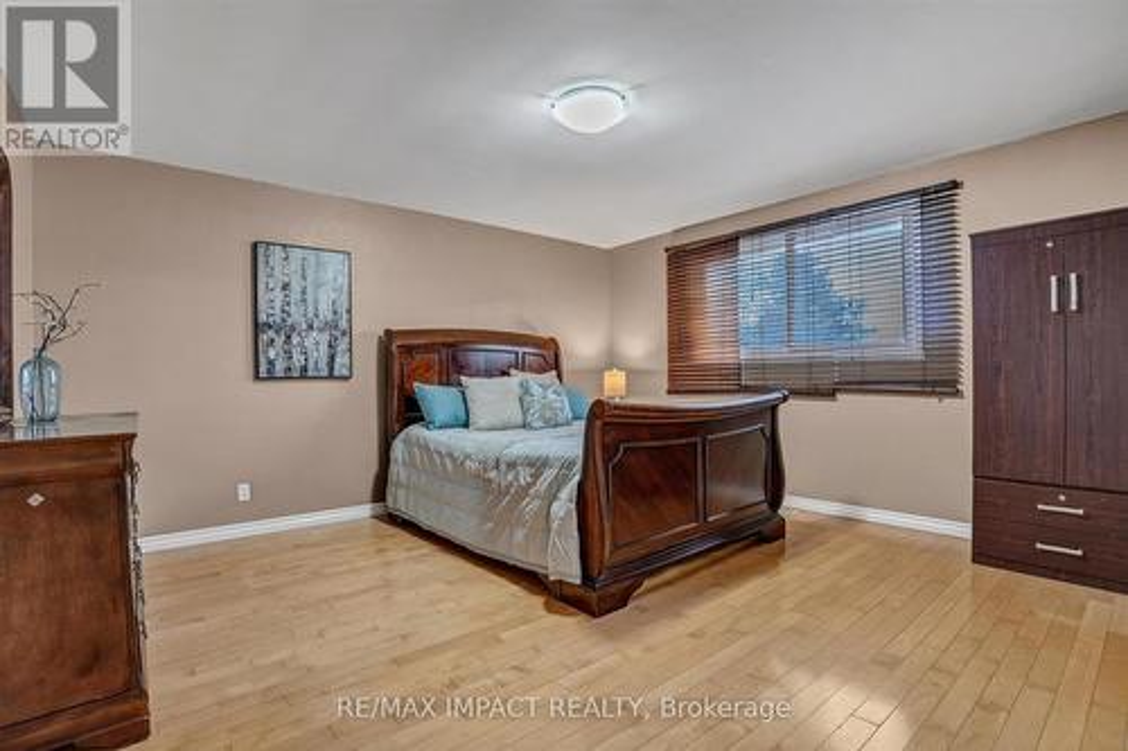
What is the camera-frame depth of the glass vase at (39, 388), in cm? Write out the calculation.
Edge pixels: (40, 354), (40, 422)
Physical span parallel to the image plane ≈ 24.7 cm
Span in the image = 422 - 354 = 68 px
Focal length ≈ 560 px
Depth = focal length × physical span / span in the image = 560 × 24.7 / 68 = 203.4 cm
